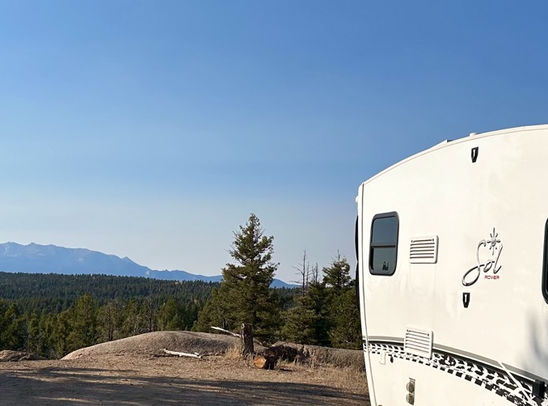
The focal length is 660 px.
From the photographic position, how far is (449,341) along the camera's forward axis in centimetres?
610

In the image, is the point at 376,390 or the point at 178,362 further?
the point at 178,362

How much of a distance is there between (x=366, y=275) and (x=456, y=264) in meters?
1.94

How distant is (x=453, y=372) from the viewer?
19.8 ft

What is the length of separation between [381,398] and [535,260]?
305 cm

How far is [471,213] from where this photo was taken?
19.7 ft

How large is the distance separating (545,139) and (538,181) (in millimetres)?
329

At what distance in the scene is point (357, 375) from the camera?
16.0 m

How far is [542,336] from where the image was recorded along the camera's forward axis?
499 centimetres

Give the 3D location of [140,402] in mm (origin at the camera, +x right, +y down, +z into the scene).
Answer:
(-2304, 3417, 11355)

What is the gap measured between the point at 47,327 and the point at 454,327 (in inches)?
3062

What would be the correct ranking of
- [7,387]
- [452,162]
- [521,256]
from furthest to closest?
[7,387]
[452,162]
[521,256]

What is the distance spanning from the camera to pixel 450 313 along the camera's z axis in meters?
6.15

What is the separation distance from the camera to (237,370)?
16.3m

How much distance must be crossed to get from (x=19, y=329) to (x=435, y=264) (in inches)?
2832

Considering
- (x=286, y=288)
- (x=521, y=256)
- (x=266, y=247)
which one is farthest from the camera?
(x=286, y=288)

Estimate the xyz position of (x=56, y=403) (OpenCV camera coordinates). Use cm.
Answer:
(-362, 332, 1091)

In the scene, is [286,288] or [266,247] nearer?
[266,247]

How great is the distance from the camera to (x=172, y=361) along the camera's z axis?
17.3 metres

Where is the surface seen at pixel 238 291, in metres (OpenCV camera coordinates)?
(-2.30, 5.70, 42.83)

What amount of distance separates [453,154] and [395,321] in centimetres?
196

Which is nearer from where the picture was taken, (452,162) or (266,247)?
(452,162)

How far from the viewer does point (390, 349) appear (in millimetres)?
7314
